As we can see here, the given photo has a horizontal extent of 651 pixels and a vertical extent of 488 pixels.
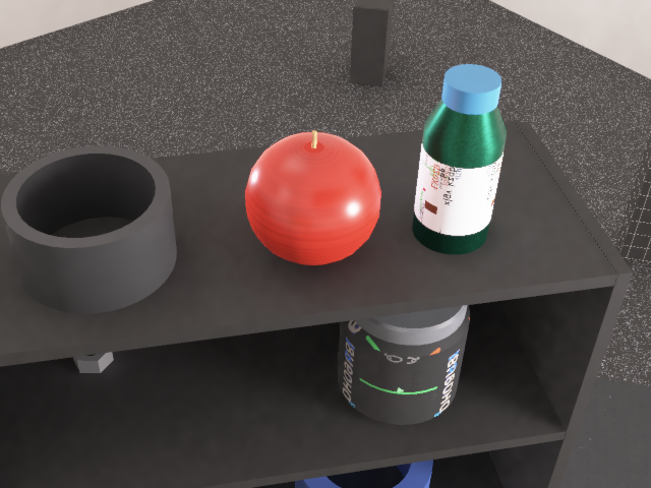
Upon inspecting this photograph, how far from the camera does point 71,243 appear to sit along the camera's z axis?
460mm

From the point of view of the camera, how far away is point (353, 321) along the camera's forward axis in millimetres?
584

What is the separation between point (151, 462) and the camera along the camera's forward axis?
0.590m

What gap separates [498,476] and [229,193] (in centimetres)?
36.2

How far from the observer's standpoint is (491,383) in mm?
650

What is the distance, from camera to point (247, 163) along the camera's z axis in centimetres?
59.8

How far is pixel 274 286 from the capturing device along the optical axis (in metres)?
0.509

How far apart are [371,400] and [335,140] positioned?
194 millimetres

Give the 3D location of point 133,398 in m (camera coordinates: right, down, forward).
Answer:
(-0.135, 0.109, 0.630)

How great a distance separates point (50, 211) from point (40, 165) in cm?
3.2

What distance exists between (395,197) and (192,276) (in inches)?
5.61

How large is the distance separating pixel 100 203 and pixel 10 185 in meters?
0.063

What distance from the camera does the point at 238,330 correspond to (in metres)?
0.490

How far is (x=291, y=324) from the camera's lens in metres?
0.496

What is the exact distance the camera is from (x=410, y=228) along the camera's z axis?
0.551 m

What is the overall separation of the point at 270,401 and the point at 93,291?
19.5 centimetres

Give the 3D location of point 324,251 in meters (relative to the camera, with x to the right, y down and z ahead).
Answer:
(0.000, 0.004, 0.491)

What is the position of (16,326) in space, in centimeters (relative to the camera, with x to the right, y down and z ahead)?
(-16.7, 4.5, 47.9)
